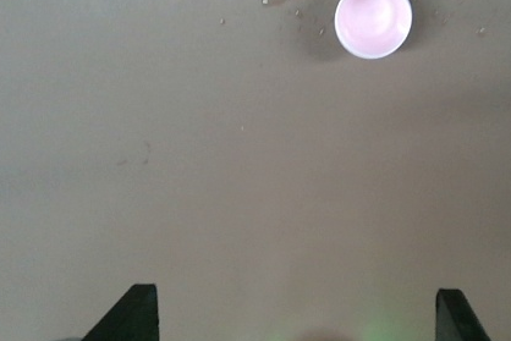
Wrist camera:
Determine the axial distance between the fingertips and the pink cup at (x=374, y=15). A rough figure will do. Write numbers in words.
Thirty-six centimetres

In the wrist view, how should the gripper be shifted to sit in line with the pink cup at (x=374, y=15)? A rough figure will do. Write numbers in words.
Right: six centimetres; up: sixteen centimetres

